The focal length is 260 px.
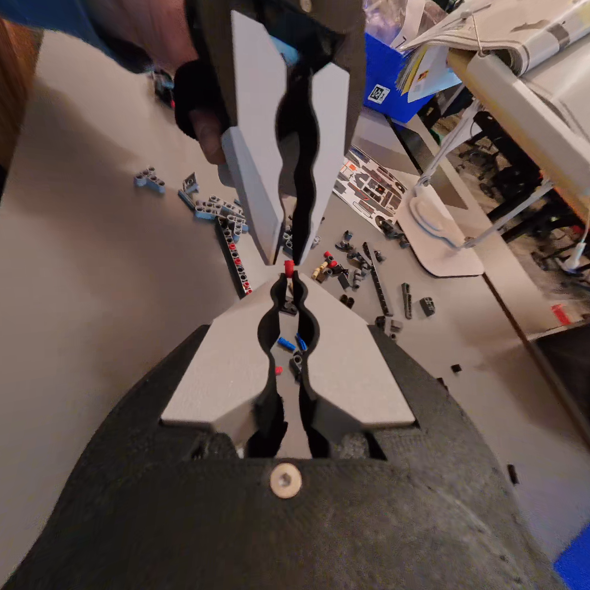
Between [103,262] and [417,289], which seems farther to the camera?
[417,289]

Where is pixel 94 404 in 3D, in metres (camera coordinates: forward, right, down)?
(0.149, -0.117, 0.064)

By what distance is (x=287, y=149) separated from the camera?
0.523 feet

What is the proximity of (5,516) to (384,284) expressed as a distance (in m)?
0.33

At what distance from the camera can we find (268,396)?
7.0 cm

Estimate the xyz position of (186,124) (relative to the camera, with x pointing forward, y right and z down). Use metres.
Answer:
(0.139, -0.058, -0.091)

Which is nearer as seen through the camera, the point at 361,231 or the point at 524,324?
the point at 361,231

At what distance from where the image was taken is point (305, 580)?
38 millimetres

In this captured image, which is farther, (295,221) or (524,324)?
(524,324)

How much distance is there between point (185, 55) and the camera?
13.6cm

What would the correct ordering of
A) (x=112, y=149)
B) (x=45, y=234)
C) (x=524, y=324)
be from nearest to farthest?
(x=45, y=234) → (x=112, y=149) → (x=524, y=324)

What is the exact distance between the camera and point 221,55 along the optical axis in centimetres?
10.3

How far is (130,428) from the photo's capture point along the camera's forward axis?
0.197ft

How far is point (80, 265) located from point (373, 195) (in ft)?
1.24

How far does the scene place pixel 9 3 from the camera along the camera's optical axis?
157 mm

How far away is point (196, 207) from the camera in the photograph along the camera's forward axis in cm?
24.1

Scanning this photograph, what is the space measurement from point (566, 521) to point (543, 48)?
0.49 m

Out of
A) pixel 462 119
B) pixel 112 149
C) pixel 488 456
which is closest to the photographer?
pixel 488 456

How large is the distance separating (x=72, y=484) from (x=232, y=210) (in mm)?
243

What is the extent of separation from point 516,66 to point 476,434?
1.389 feet

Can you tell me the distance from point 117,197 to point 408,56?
47.9cm

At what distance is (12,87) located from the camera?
0.53m

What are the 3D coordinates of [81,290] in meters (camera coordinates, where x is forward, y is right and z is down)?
(0.174, -0.145, -0.003)
